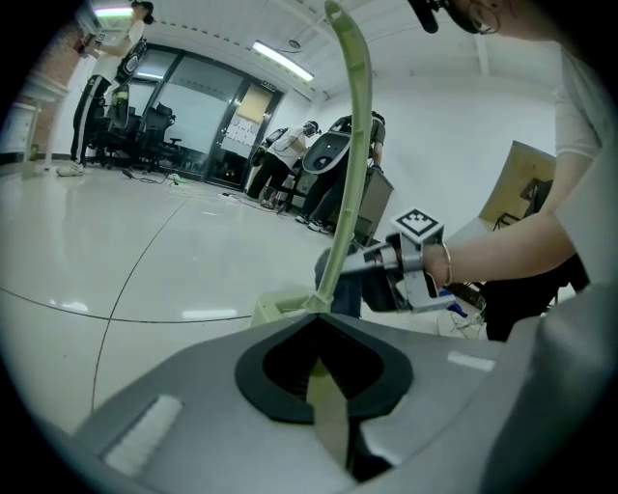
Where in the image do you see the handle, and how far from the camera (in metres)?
[352, 145], 0.107 metres

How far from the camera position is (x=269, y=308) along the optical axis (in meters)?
0.12

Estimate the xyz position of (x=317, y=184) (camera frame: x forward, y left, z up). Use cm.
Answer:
(140.4, -3.8, 60.4)

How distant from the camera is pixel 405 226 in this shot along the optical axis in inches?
7.78

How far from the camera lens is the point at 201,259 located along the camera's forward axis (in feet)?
0.99

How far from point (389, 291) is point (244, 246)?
445mm

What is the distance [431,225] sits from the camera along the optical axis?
0.597ft

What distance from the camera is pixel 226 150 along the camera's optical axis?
2435mm

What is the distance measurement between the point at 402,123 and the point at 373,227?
1.45 meters

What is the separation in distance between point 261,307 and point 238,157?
3.51 m

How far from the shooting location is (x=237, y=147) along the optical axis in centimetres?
251.5

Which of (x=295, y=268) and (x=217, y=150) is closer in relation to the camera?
(x=295, y=268)

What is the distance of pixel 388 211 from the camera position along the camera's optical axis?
147.8 cm

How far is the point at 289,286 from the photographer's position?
1.148 ft

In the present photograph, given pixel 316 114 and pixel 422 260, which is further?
pixel 316 114

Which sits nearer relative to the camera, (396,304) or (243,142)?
(396,304)

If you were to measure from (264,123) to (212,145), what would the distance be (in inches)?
46.73

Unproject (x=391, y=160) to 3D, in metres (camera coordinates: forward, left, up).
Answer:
(1.477, -0.930, 1.004)
